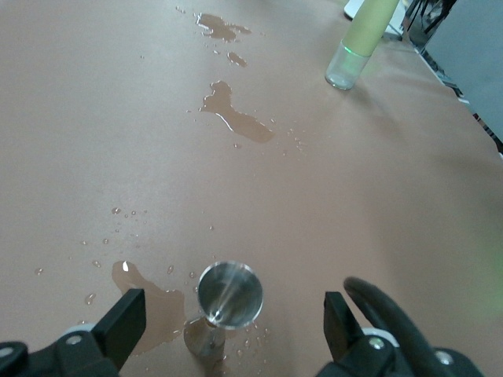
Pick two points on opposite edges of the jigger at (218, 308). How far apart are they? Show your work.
Real size ≈ 4.1 cm
Opposite edges: (199, 303), (253, 319)
Size in the image = √((253 - 199)² + (319 - 303)²) = 56 px
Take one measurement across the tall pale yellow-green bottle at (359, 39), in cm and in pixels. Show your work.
Real size ≈ 6.6 cm
Opposite edges: (346, 32), (374, 47)
Size in the image = √((374 - 346)² + (47 - 32)²) = 32 px
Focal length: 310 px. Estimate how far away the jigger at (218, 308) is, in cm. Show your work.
Depth = focal length · real size / size in the image = 310 · 4.1 / 56 = 22.7 cm
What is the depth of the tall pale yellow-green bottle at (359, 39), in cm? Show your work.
Depth = focal length · real size / size in the image = 310 · 6.6 / 32 = 63.9 cm
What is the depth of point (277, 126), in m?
0.548
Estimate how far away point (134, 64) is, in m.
0.543
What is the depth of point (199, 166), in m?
0.437
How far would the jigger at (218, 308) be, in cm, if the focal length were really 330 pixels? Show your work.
Depth = focal length · real size / size in the image = 330 · 4.1 / 56 = 24.2 cm
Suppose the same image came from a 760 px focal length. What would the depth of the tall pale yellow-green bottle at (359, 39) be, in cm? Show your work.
Depth = focal length · real size / size in the image = 760 · 6.6 / 32 = 156.8 cm
